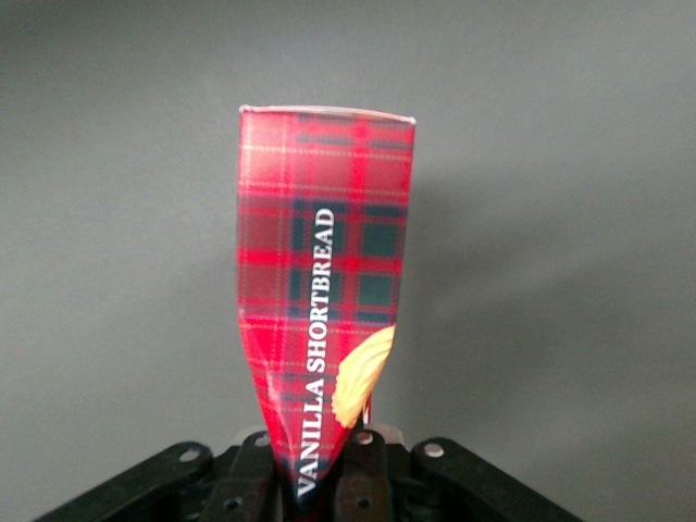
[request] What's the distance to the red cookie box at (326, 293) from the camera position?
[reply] The depth is 10 centimetres.
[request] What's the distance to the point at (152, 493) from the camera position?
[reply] The depth is 9 centimetres.
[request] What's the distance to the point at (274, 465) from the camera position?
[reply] The depth is 10 centimetres.
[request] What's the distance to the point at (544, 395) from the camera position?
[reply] The depth is 33 centimetres.
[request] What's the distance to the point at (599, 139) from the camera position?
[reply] The depth is 30 centimetres.
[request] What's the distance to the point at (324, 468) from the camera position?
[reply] The depth is 10 centimetres.
